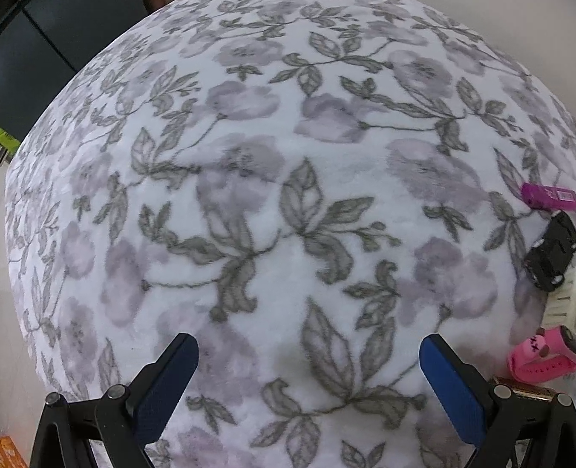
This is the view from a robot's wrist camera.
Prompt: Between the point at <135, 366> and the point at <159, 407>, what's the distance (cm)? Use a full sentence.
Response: The point at <135, 366> and the point at <159, 407> sit about 10.3 cm from each other.

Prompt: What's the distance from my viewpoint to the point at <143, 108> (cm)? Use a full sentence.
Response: The point at <143, 108> has a depth from the camera of 21.4 cm.

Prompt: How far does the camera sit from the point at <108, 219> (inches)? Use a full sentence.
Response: The depth of the point at <108, 219> is 7.1 in.

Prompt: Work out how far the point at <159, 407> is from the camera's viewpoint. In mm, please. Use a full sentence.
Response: The camera sees the point at <159, 407> at a depth of 68 mm.

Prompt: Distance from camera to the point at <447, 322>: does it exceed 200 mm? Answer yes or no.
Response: No.

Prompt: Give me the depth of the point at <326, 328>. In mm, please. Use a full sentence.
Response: The distance between the lens and the point at <326, 328> is 137 mm.

